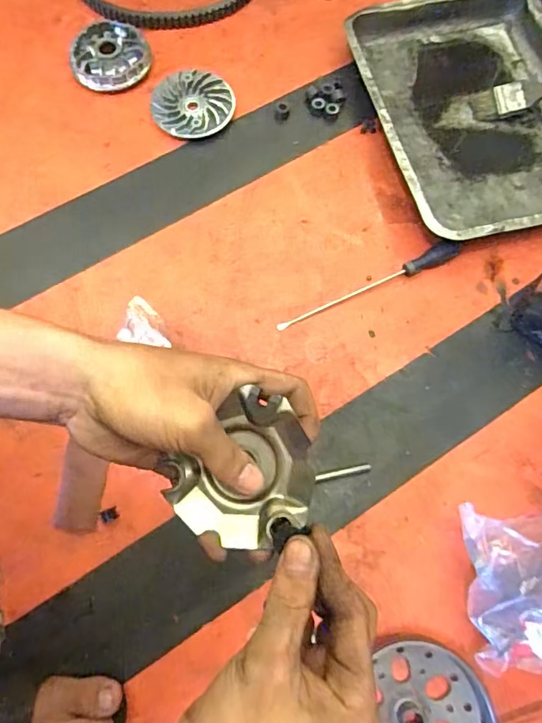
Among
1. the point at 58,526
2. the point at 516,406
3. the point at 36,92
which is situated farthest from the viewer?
the point at 36,92

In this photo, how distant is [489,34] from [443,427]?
61.1cm

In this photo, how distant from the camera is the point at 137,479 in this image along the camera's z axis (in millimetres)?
534

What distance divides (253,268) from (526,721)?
0.533m

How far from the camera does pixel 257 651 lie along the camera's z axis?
9.48 inches

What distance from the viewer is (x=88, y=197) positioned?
63.4 centimetres

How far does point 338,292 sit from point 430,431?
0.191 m

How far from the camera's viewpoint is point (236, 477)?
0.280 meters

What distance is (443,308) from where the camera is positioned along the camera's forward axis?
606 millimetres

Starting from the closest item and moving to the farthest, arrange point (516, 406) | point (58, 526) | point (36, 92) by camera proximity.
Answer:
1. point (58, 526)
2. point (516, 406)
3. point (36, 92)

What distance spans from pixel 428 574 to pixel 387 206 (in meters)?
0.435

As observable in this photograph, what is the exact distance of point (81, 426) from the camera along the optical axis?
26.5cm

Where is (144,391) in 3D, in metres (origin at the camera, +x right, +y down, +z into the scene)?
(-0.063, 0.014, 0.248)

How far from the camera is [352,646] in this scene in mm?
248

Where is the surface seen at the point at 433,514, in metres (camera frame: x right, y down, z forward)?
(0.169, 0.159, 0.540)

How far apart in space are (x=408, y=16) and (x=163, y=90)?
38.2cm

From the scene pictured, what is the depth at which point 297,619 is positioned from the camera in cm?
25.1

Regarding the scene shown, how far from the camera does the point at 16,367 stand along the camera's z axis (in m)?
0.258

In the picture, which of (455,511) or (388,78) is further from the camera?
(388,78)

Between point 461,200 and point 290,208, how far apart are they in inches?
8.96

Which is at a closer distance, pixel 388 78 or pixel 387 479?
pixel 387 479

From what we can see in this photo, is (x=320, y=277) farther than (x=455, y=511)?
Yes

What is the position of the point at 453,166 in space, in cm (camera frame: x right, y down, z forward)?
(25.0, -26.9, 67.7)
